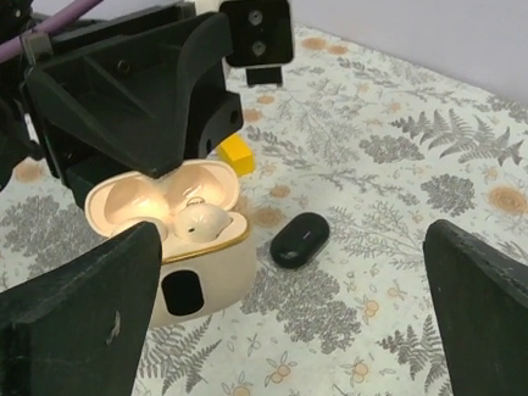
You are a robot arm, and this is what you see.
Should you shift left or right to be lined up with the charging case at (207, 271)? Left
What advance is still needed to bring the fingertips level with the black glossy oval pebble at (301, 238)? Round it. 18 centimetres
